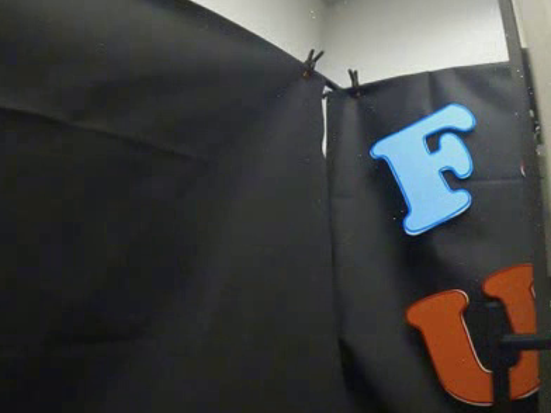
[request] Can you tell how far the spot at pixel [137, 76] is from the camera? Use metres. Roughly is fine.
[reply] 0.75
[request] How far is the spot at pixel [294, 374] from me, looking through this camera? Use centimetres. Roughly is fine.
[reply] 88
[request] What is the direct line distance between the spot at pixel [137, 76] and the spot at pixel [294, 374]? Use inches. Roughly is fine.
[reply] 28
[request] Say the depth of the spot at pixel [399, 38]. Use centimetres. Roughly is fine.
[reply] 158
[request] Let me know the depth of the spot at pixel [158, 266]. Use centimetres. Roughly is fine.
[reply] 73
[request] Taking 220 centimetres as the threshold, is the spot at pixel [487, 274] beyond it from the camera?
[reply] No.
